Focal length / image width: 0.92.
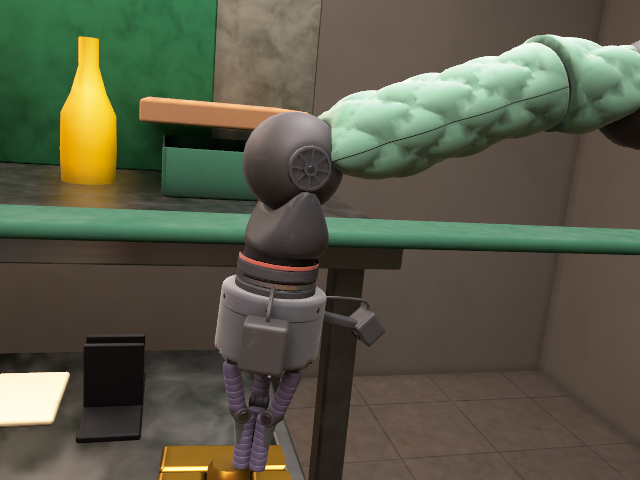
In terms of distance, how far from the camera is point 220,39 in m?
1.388

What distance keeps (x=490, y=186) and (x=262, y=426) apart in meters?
2.171

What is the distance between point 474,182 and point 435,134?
2089mm

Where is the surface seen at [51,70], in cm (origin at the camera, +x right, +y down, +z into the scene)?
(-58.4, -36.9, 129.1)

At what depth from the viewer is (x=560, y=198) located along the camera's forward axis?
2575 mm

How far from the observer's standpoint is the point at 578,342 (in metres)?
2.501

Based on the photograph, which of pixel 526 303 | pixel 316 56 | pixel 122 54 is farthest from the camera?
pixel 526 303

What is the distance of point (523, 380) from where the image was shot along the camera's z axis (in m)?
2.648

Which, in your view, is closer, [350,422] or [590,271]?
[350,422]

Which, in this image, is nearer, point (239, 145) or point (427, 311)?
point (239, 145)

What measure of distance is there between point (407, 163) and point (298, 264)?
0.113 m

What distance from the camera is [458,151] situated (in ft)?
1.537

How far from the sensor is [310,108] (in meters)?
1.477

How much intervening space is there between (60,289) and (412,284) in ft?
4.513

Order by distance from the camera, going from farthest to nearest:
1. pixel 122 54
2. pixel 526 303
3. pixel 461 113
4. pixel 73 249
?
1. pixel 526 303
2. pixel 122 54
3. pixel 73 249
4. pixel 461 113

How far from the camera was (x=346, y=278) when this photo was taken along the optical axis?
0.927m

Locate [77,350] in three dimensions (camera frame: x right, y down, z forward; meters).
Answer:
(-0.908, 0.414, 2.222)

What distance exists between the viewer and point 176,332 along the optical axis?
229.9cm

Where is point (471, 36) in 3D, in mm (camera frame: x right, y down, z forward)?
(588, -790, 2305)

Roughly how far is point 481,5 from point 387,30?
0.394 metres

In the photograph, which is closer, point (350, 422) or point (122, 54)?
point (122, 54)

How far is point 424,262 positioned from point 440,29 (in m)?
0.926

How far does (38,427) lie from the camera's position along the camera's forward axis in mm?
590
